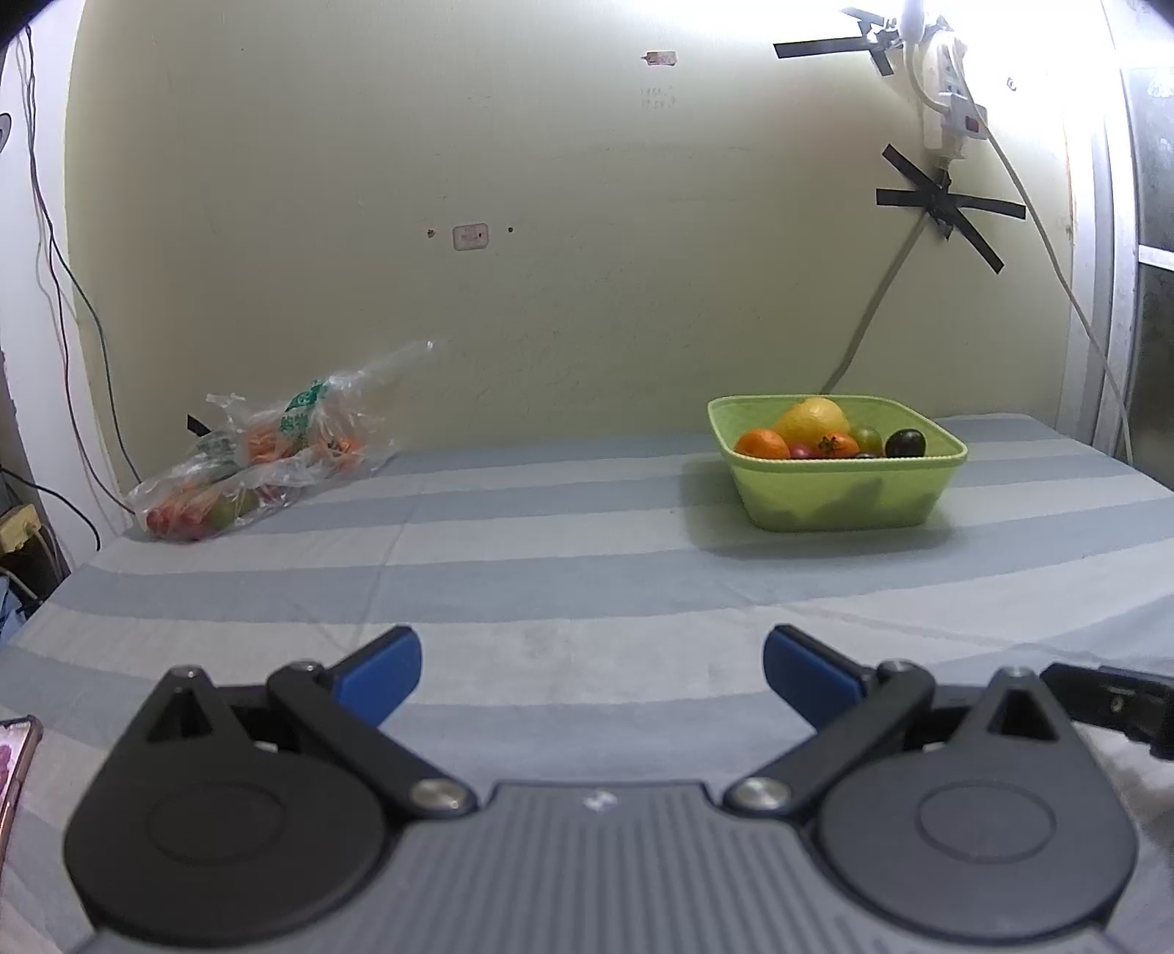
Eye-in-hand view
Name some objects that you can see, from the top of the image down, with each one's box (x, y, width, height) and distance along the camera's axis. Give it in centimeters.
- clear plastic bag: [127, 341, 307, 200], 45.6 cm
- green plastic basket: [708, 395, 260, 136], 31.5 cm
- yellow fruit: [771, 397, 79, 50], 36.2 cm
- green lime: [850, 426, 34, 31], 34.1 cm
- orange fruit: [734, 428, 56, 31], 33.0 cm
- orange fruit: [817, 432, 44, 27], 32.7 cm
- green lime: [204, 489, 55, 43], 39.7 cm
- red fruit: [145, 493, 40, 46], 39.4 cm

